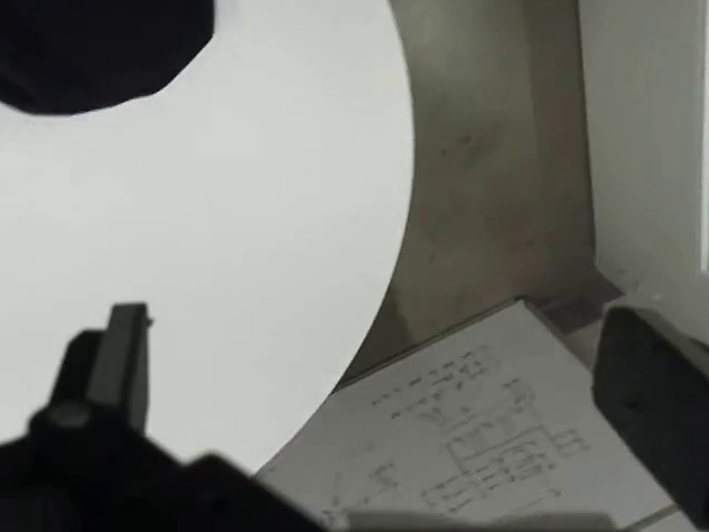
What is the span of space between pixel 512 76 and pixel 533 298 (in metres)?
0.63

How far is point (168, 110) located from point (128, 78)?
0.10 m

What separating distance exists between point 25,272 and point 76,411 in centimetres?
63.2

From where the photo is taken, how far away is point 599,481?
5.387ft

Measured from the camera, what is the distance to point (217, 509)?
90 mm

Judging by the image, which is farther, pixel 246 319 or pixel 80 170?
pixel 246 319

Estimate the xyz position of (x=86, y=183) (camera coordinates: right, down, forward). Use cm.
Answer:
(-22.7, -7.1, 67.2)

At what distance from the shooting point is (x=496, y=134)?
1897 mm

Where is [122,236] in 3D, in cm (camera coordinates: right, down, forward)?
(-20.7, -2.6, 71.3)

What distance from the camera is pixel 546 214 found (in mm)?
2079

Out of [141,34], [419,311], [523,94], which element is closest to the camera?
[141,34]

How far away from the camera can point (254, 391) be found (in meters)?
0.87

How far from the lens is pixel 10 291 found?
2.279 feet

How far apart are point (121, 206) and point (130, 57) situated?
6.69 inches

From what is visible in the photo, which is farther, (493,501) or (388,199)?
(493,501)

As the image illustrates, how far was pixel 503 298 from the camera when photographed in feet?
7.12

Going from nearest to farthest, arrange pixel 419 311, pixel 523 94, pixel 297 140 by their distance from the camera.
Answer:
pixel 297 140
pixel 523 94
pixel 419 311

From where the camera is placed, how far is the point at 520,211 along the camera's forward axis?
2.04 metres

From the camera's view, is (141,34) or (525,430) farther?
(525,430)

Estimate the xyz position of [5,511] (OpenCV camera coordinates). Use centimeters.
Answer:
(-4.7, 3.3, 10.5)

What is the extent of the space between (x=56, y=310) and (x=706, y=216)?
140.1 cm

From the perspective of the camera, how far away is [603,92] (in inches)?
73.85

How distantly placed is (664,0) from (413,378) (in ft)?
3.05
